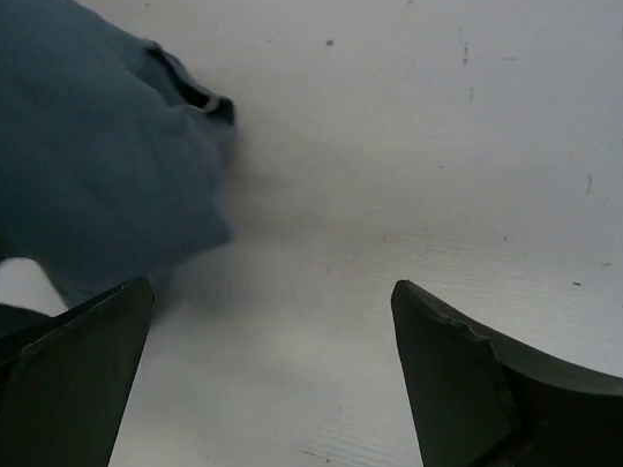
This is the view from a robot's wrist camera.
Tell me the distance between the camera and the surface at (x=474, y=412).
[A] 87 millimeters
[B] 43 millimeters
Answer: A
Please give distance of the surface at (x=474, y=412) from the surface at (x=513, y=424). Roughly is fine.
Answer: 16 millimeters
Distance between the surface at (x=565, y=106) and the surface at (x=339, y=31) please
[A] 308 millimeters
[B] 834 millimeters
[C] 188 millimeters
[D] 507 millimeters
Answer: C
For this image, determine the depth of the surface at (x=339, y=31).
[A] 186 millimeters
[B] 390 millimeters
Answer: B
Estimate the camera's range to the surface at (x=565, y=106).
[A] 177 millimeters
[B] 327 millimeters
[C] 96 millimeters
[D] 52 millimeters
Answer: B
